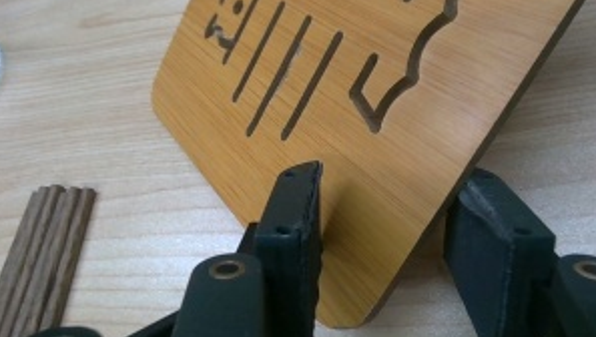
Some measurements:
foreground pick, the bamboo coaster at (396, 41) vs the surface at (71, 177): The bamboo coaster at (396, 41).
the surface at (35, 189) camera distance: 20 cm.
dist the surface at (35, 189) to the bamboo coaster at (396, 41): 18 cm.
camera depth of the surface at (330, 81): 10 cm.
the surface at (430, 187) observed depth: 8 cm.
